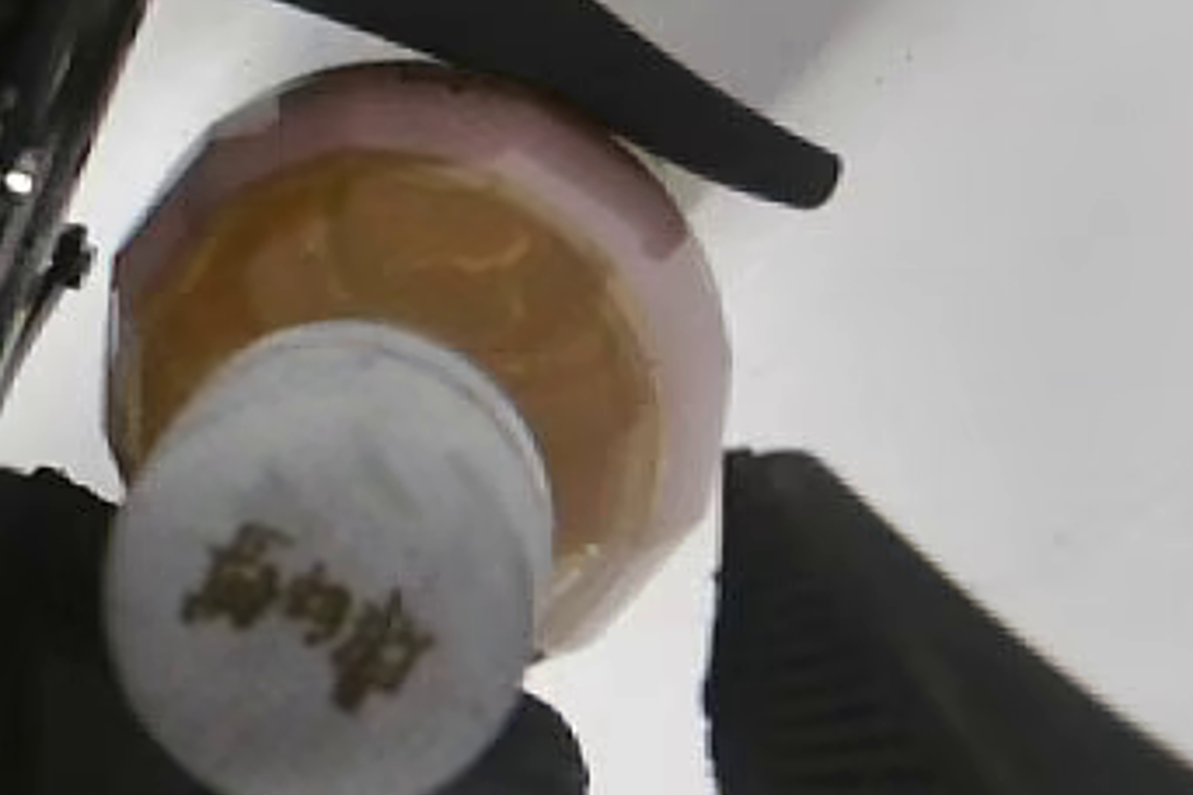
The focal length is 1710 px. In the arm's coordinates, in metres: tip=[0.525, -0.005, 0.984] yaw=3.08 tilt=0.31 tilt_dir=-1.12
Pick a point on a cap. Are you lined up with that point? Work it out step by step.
Cap: at (329, 566)
Where the gripper would land: (375, 588)
Offset right in the picture ≈ 0.000 m
Offset up in the picture ≈ 0.008 m
Picture right, in the arm's axes = (cos(yaw), sin(yaw)) = (cos(3.08), sin(3.08)) = (-0.998, 0.062)
Picture up, in the arm's axes = (-sin(yaw), cos(yaw)) = (-0.062, -0.998)
Move = offset right × picture right + offset up × picture up = 0.000 × (-0.998, 0.062) + 0.008 × (-0.062, -0.998) = (0.000, -0.008) m
Goal = tip + move = (0.525, -0.005) + (0.000, -0.008) = (0.525, -0.013) m
Distance to move = √(0.000² + (-0.008)²) = 0.008 m
Lined up (within 0.02 m)? 0.008 < 0.02, so yes
